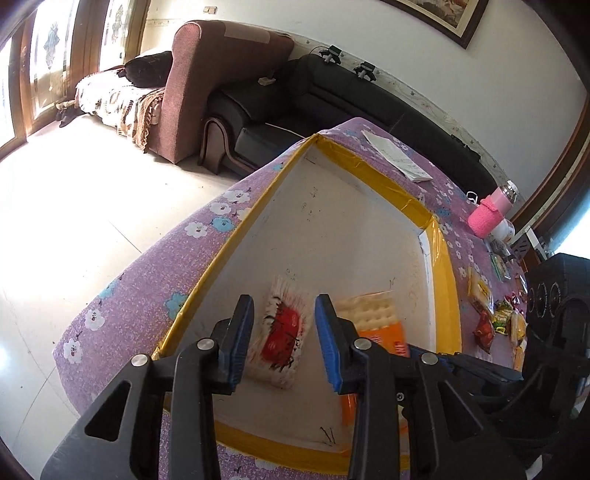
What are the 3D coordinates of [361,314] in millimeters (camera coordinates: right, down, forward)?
(58, 54, 157)

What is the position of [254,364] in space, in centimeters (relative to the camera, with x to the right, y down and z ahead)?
(-1.8, 7.5, 12.5)

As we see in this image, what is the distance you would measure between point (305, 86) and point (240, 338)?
5.321ft

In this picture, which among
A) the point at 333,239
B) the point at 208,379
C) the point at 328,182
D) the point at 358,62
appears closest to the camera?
the point at 208,379

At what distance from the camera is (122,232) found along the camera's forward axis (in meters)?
0.925

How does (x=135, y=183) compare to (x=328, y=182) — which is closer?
(x=328, y=182)

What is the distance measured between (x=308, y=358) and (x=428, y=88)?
73.66 inches

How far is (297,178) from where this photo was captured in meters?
0.253

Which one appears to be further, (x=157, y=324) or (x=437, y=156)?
(x=437, y=156)

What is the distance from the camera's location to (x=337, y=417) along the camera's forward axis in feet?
0.403

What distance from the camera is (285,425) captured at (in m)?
0.110

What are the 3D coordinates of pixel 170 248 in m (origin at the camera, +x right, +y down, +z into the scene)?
(-0.089, 0.005, 0.163)

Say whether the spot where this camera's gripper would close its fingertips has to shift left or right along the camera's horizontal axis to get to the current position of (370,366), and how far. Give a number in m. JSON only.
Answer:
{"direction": "right", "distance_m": 0.029}

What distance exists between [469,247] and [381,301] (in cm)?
38.7

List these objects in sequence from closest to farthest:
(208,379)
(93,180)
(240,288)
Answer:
(208,379)
(240,288)
(93,180)

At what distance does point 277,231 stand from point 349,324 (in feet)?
0.402

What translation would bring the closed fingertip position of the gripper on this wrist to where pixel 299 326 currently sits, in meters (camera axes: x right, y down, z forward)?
(0.011, 0.023, 0.019)

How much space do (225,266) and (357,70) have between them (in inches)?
66.97

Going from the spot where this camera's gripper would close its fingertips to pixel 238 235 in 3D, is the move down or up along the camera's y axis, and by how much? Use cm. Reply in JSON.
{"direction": "up", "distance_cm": 3.9}

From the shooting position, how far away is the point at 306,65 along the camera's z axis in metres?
1.216

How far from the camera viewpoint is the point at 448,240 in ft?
1.174

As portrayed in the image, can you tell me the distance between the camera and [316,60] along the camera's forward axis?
3.935 feet

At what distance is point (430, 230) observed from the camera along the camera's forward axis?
0.288 meters

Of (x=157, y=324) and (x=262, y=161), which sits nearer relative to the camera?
(x=157, y=324)

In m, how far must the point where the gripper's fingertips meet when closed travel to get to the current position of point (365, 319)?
0.069

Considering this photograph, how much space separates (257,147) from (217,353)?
46.97 inches

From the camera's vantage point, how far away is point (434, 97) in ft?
3.750
